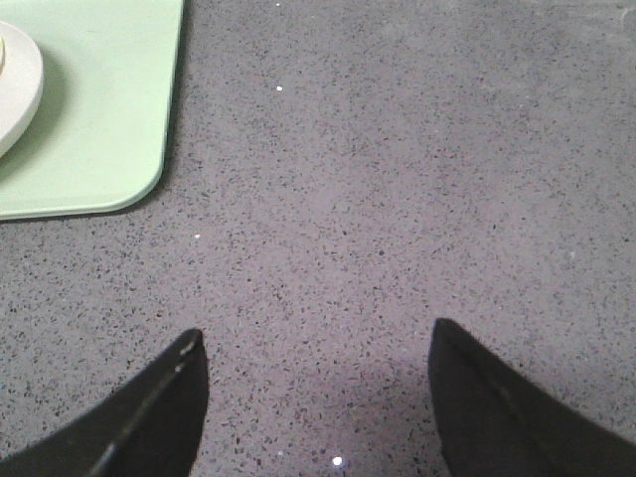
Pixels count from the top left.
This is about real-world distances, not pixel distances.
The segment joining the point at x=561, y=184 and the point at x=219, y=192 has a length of two hundred twenty-eight millimetres.
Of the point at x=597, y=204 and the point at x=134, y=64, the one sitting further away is the point at x=134, y=64.
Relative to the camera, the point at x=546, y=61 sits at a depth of three hundred eighty-seven millimetres.
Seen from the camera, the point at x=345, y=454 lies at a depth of two hundred forty-four millimetres.
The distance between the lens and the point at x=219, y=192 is three hundred thirty-four millimetres.
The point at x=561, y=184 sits three hundred twenty-four millimetres from the camera.
